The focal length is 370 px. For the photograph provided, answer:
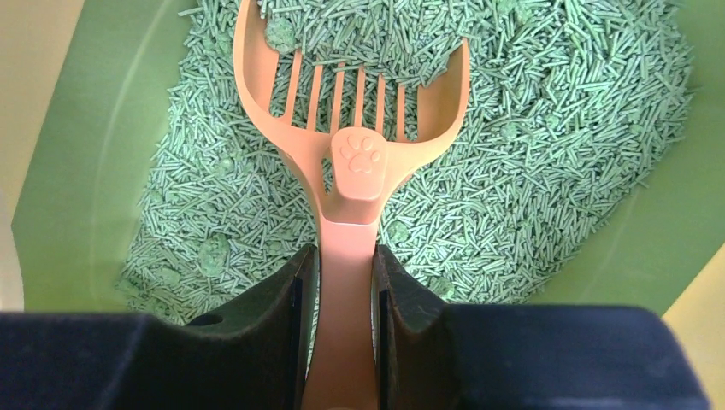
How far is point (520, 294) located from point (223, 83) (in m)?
0.210

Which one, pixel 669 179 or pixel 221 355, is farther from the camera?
pixel 669 179

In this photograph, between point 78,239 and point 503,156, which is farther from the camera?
point 503,156

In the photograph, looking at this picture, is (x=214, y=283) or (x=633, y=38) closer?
(x=633, y=38)

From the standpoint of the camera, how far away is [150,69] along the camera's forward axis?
0.172m

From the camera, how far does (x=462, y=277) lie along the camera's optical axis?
22.6 cm

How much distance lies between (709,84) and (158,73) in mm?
272

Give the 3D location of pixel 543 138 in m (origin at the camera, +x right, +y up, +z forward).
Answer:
(0.098, 0.038, 0.201)

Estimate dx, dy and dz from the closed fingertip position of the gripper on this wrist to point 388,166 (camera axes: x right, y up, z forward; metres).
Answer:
(0.017, 0.034, -0.011)

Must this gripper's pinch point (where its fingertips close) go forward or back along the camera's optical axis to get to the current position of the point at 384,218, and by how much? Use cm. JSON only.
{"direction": "forward", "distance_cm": 6.3}

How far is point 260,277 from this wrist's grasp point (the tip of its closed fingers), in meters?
0.091

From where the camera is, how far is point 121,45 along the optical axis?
14.9cm

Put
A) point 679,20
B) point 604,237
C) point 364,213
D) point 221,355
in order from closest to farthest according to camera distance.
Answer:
point 221,355 < point 364,213 < point 679,20 < point 604,237

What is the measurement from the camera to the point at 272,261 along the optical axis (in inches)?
8.52

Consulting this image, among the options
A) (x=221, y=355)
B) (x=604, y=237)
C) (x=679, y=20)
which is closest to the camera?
(x=221, y=355)

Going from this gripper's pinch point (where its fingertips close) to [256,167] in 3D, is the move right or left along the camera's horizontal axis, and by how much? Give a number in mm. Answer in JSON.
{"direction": "left", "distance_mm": 49}

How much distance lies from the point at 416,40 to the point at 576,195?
0.127 meters

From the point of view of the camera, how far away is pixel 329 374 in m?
0.114

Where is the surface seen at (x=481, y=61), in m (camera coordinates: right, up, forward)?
(0.058, 0.073, 0.182)

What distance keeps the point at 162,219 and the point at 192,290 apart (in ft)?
0.154

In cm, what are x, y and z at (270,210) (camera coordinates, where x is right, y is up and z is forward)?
(-5.2, -0.1, 20.8)

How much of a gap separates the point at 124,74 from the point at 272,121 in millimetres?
78

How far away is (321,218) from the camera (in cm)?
13.0

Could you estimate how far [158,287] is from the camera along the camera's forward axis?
0.747ft

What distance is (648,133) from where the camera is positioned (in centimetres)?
19.3

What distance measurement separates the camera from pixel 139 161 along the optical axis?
0.198 metres

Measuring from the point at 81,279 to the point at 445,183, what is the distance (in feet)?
0.659
